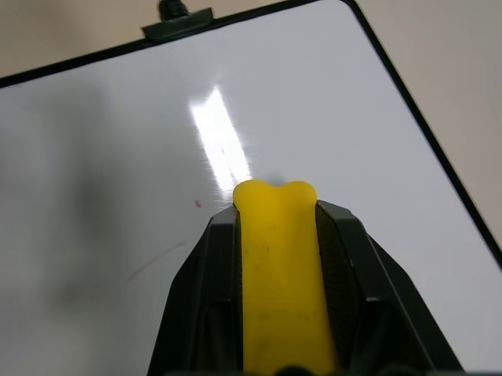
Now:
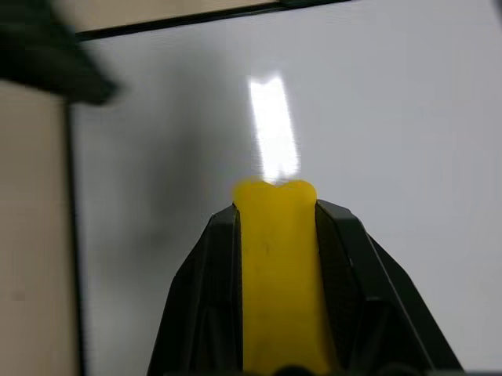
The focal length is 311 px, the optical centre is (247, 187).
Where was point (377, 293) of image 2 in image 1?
on the gripper
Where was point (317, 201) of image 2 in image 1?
on the gripper
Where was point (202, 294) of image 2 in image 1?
on the gripper
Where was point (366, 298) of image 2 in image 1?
on the gripper
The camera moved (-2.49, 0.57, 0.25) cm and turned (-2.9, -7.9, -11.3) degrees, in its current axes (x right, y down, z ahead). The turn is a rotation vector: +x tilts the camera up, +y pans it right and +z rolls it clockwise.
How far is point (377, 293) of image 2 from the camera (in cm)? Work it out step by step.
In image 1: it moves with the camera, so can't triangulate
Depth by eye ≈ 6.1 cm
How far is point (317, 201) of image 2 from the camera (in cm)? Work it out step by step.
In image 1: it moves with the camera, so can't triangulate
Depth by eye ≈ 9.8 cm
